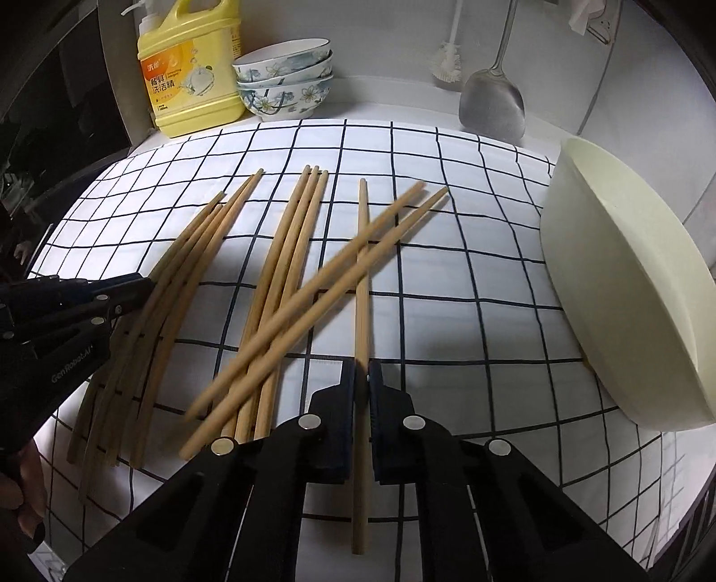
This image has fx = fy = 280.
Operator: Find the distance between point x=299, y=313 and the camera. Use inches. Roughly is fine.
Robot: 6 in
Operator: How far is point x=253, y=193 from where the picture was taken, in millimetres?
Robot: 196 mm
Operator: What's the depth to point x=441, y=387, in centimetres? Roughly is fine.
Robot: 13 cm
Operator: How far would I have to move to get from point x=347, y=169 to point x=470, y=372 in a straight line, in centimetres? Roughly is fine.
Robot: 19 cm
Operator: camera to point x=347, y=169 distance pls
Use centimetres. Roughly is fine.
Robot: 22 cm
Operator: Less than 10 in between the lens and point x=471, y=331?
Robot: yep
